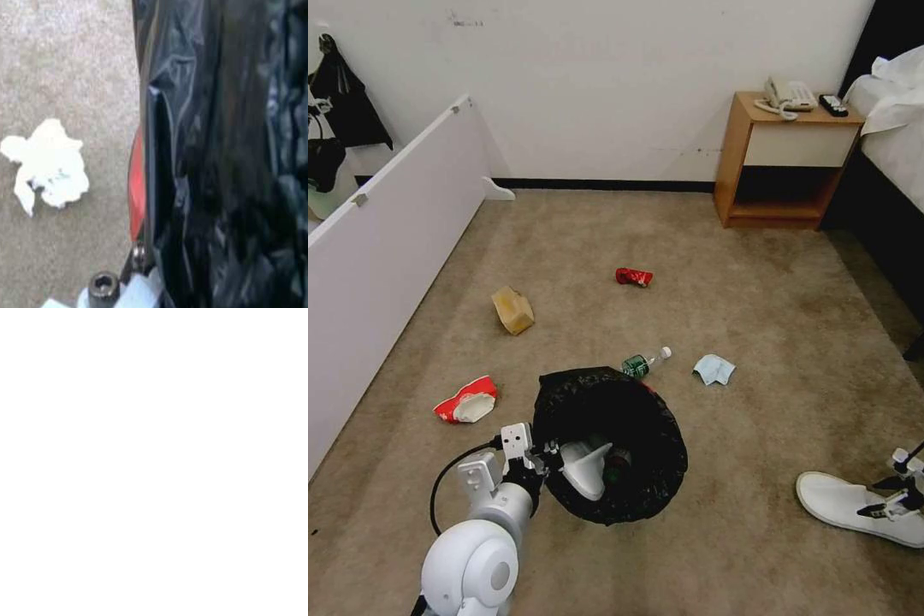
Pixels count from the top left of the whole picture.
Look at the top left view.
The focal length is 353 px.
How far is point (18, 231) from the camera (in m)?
0.361
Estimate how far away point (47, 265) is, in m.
0.361
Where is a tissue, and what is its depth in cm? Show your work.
Position in the image: (46, 163)
Endpoints: (15, 177), (81, 154)
Apparent size = √((81 - 15)² + (177 - 154)²) = 70 px
True size ≈ 7.1 cm
Distance = focal length · true size / apparent size = 353 · 7.1 / 70 = 35.8 cm
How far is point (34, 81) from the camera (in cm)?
43.9
